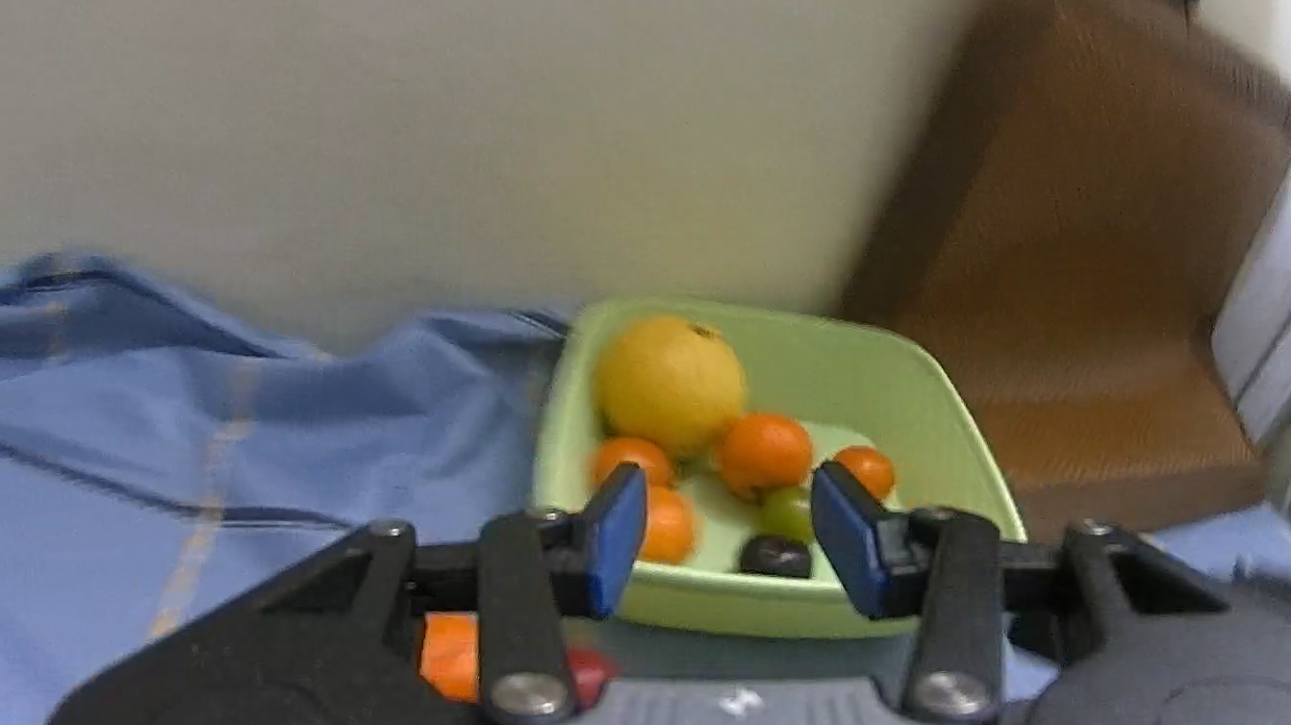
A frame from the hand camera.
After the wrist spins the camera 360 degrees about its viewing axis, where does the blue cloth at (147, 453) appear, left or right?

left

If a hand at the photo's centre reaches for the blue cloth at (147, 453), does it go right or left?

left

